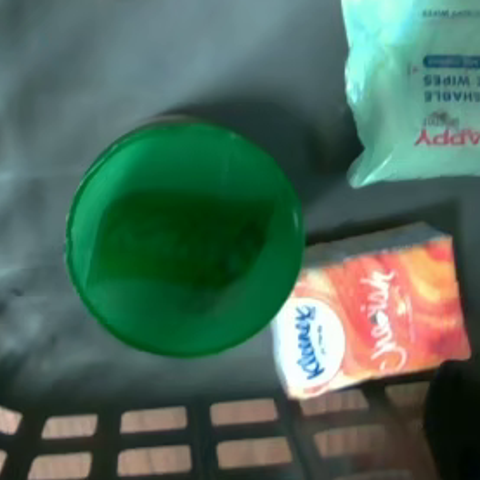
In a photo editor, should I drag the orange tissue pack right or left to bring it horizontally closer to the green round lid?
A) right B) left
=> B)
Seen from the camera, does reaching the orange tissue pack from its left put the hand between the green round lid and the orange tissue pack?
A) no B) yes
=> B)
